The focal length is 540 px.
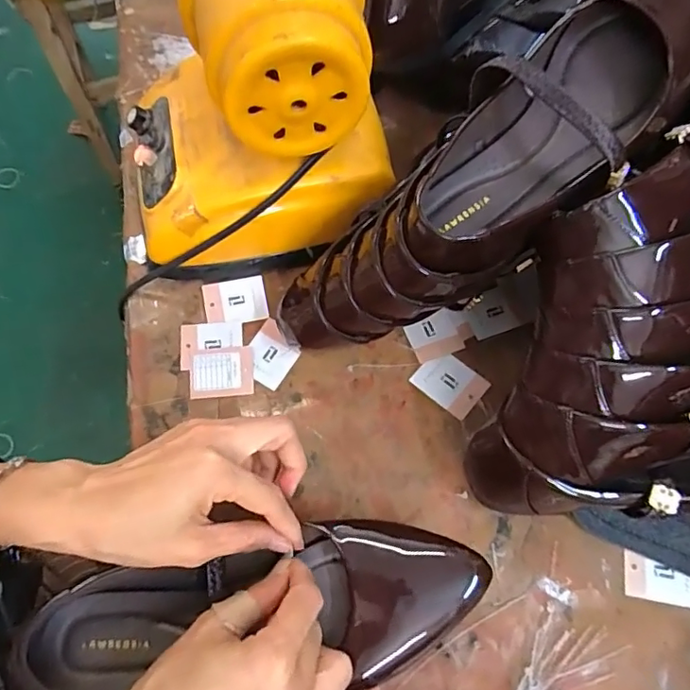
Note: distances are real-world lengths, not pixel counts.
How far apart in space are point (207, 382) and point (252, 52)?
232 mm

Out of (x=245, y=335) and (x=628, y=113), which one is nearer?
(x=628, y=113)

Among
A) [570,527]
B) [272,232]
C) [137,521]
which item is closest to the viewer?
[137,521]

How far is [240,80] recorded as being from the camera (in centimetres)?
31.6

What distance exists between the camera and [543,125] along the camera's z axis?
334mm

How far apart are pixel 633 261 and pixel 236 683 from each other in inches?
11.39

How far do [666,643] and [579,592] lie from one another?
5.8cm

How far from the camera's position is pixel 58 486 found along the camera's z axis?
0.948ft

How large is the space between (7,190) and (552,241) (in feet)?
4.81

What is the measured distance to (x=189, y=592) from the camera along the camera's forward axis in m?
0.32

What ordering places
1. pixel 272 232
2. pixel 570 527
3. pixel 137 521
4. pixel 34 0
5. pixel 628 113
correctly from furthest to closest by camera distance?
pixel 34 0, pixel 272 232, pixel 570 527, pixel 628 113, pixel 137 521

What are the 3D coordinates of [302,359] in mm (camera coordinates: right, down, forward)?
(-33, 11, 426)

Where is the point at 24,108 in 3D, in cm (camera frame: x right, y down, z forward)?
(-90.0, -66.4, 150.1)

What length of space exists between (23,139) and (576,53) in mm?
1538

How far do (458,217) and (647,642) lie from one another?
297 mm

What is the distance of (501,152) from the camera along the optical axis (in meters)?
0.33

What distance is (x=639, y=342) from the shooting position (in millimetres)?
303

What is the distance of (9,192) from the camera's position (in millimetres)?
1354

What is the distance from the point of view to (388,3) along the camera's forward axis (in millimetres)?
403

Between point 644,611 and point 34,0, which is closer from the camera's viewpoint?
point 644,611

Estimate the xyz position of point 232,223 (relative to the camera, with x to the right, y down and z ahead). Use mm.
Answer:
(-84, -91, 404)

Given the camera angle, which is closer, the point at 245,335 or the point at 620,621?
the point at 620,621

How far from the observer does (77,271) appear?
1.28 meters
